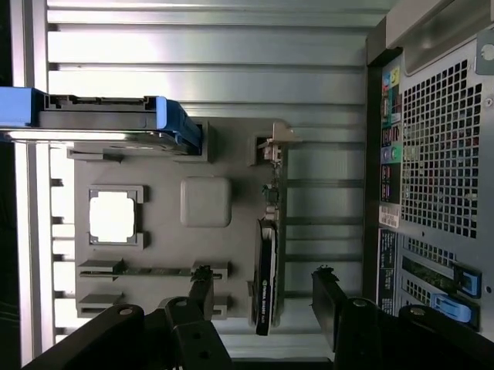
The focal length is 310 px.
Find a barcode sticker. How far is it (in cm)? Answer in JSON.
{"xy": [388, 213], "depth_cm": 28.5}
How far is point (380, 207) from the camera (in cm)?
30.2
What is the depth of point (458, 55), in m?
0.19
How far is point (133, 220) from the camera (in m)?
0.30
